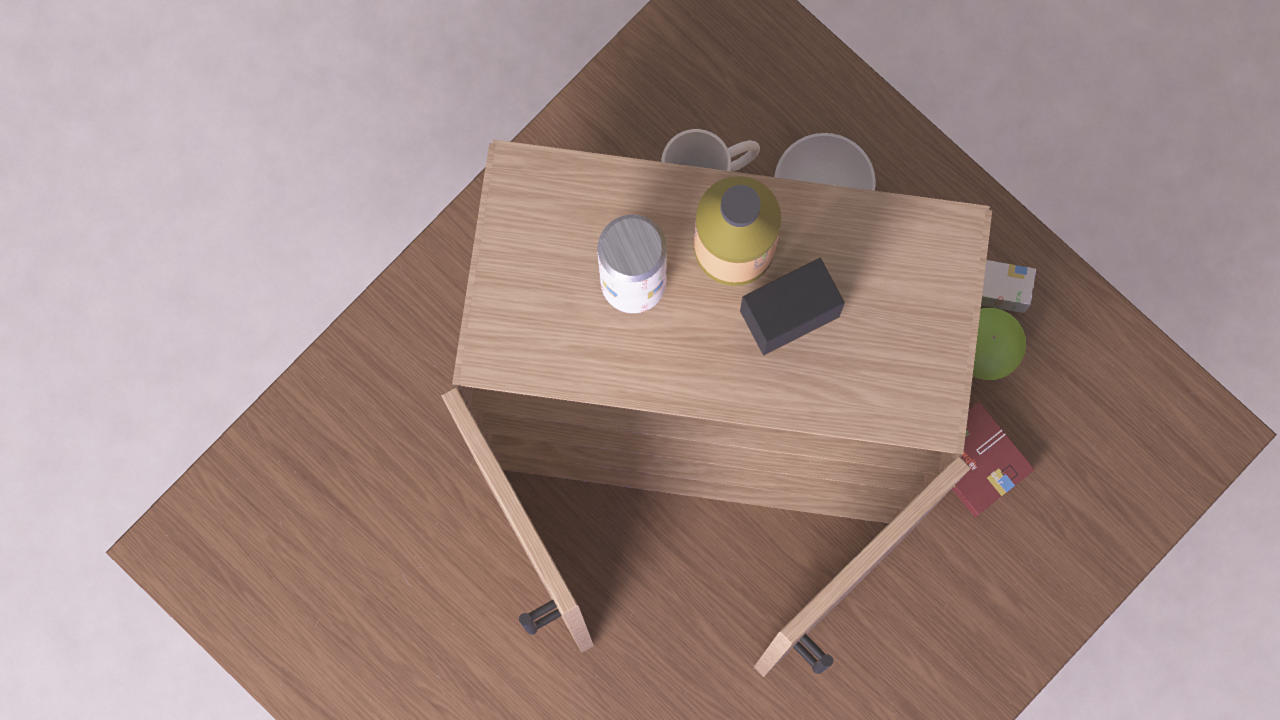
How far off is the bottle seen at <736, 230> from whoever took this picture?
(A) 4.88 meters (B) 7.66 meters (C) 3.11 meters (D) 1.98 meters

(D) 1.98 meters

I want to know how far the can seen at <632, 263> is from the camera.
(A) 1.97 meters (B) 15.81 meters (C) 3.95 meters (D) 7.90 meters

(A) 1.97 meters

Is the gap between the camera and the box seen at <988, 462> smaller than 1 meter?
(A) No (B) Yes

(A) No

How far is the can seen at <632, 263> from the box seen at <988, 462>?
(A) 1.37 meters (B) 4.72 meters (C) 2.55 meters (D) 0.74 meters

(D) 0.74 meters

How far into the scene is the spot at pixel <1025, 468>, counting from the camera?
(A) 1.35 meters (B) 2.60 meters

(B) 2.60 meters

